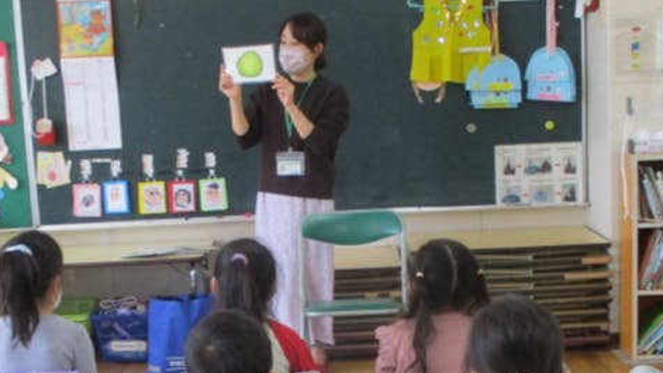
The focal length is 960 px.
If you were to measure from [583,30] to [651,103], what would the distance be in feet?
1.85

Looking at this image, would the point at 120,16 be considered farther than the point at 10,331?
Yes

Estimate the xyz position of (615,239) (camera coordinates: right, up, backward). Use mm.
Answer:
(1388, -264, -4733)

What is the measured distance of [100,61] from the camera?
5002 millimetres

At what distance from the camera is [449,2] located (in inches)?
196

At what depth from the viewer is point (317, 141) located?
413 centimetres

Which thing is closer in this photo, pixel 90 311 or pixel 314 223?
pixel 314 223

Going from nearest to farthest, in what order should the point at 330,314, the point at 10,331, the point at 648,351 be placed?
1. the point at 10,331
2. the point at 330,314
3. the point at 648,351

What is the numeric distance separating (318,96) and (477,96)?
1.19 metres

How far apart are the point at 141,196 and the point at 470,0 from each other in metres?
1.98

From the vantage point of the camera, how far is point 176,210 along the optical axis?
16.7ft

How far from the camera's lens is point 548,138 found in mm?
5058

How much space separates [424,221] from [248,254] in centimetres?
253

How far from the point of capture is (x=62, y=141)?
505 cm

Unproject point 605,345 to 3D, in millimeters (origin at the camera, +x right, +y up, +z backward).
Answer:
(1380, -803, -4842)

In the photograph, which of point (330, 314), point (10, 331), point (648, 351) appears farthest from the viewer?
point (648, 351)

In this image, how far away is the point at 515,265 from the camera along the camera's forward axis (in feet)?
15.5

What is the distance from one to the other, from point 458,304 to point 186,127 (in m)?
2.71

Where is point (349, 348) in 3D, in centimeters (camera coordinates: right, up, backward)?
(9, -81, -475)

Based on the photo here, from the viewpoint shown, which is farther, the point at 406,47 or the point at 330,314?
the point at 406,47

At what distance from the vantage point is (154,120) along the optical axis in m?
5.04

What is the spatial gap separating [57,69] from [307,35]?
166 centimetres

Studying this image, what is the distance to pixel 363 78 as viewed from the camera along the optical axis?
5056 millimetres
